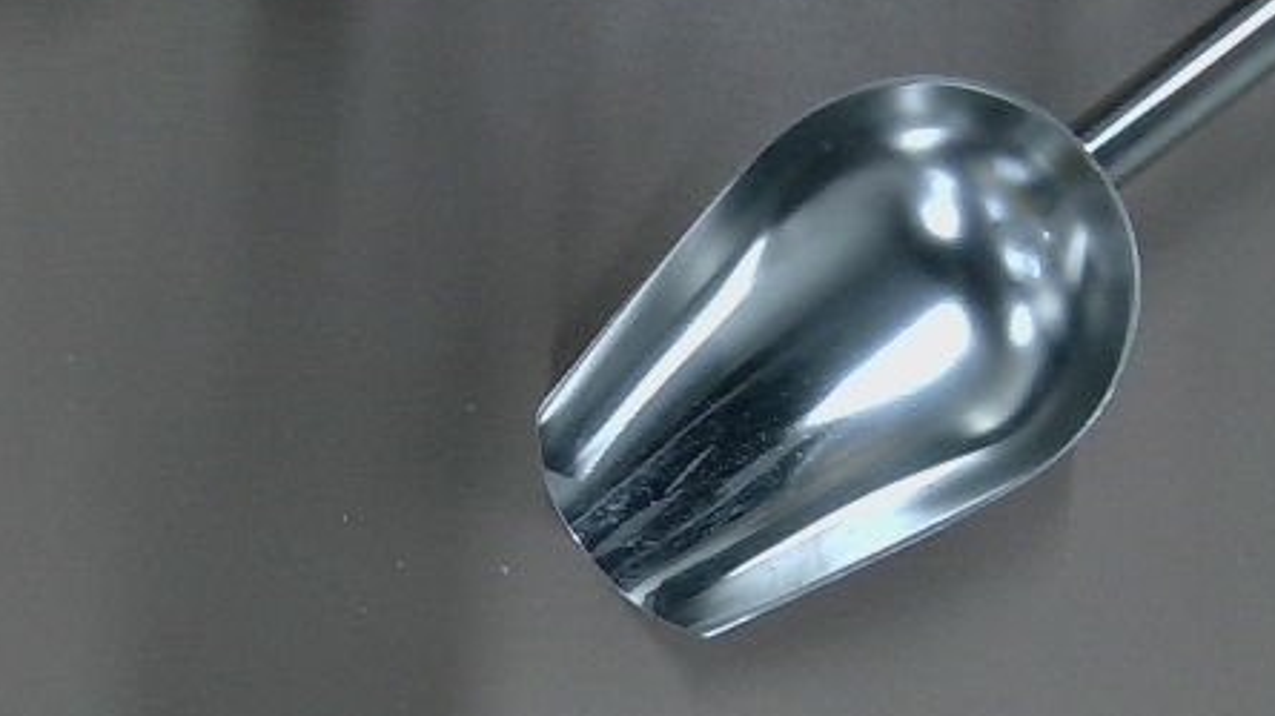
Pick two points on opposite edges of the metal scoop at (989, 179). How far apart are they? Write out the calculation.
Actual span ≈ 7.9 cm
Opposite edges: (890, 80), (1135, 325)
Span in the image = sqrt((1135 - 890)^2 + (325 - 80)^2) = 346 px
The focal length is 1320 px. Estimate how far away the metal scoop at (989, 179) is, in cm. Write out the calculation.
Distance = focal length * actual span / span in the image = 1320 * 7.9 / 346 = 30.1 cm
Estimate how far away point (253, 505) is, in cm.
34.6
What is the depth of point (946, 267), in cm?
31.4
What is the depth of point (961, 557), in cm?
34.1
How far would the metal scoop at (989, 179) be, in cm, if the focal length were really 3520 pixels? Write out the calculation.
Distance = focal length * actual span / span in the image = 3520 * 7.9 / 346 = 80.4 cm
